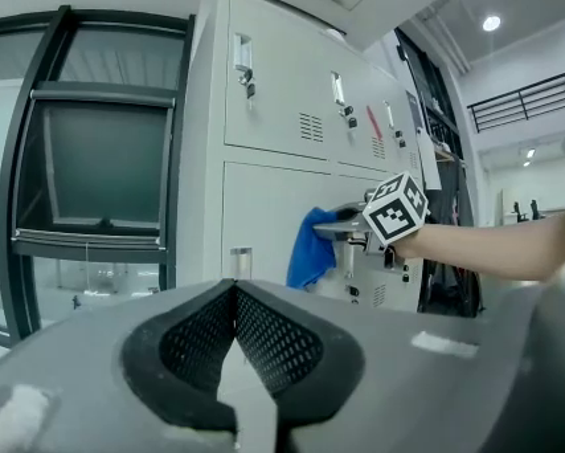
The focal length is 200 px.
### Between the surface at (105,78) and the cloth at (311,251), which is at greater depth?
The surface at (105,78).

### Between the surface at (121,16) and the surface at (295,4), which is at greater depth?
The surface at (295,4).

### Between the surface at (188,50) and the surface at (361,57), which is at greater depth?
The surface at (188,50).

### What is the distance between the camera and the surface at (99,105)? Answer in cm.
Approx. 65.7 centimeters.

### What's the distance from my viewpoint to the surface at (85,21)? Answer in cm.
Approx. 44.4 centimeters.

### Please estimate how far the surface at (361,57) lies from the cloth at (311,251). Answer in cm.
Approx. 69.7 centimeters.

